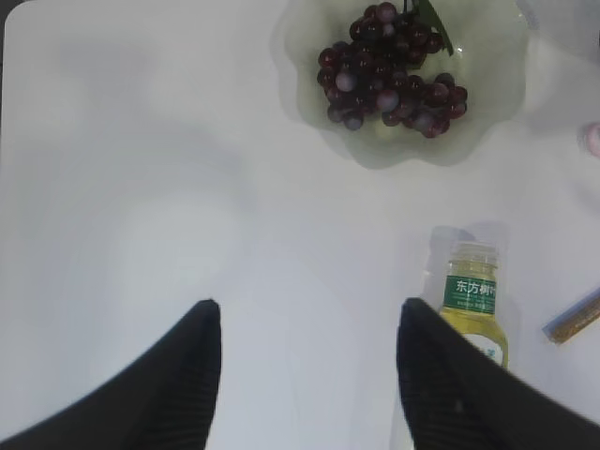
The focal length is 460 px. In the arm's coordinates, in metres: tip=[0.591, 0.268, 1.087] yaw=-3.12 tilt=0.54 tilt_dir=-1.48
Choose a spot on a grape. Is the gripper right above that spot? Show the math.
Grape: pixel (388, 98)
Spot straight below the gripper: (319, 302)
Offset right in the image ≈ 0.059 m
Offset up in the image ≈ 0.168 m
Image right, in the arm's axes = (cos(yaw), sin(yaw)) = (cos(-3.12), sin(-3.12)) = (-1.000, -0.022)
Image up, in the arm's axes = (-sin(yaw), cos(yaw)) = (0.022, -1.000)
Move = offset right · image right + offset up · image up = 0.059 · (-1.000, -0.022) + 0.168 · (0.022, -1.000) = (-0.055, -0.169) m
Target = tip + move = (0.591, 0.268) + (-0.055, -0.169) = (0.536, 0.099) m
Distance to move = √((-0.055)² + (-0.169)²) = 0.178 m
Lined up (within 0.02 m)? 0.178 ≥ 0.02, so no
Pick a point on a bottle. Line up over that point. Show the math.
Bottle: pixel (470, 295)
Spot straight below the gripper: (319, 302)
Offset right in the image ≈ 0.125 m
Offset up in the image ≈ 0.008 m
Image right, in the arm's axes = (cos(yaw), sin(yaw)) = (cos(-3.12), sin(-3.12)) = (-1.000, -0.022)
Image up, in the arm's axes = (-sin(yaw), cos(yaw)) = (0.022, -1.000)
Move = offset right · image right + offset up · image up = 0.125 · (-1.000, -0.022) + 0.008 · (0.022, -1.000) = (-0.125, -0.011) m
Target = tip + move = (0.591, 0.268) + (-0.125, -0.011) = (0.466, 0.257) m
Distance to move = √((-0.125)² + (-0.011)²) = 0.125 m
Lined up already (within 0.02 m)? 0.125 ≥ 0.02, so no
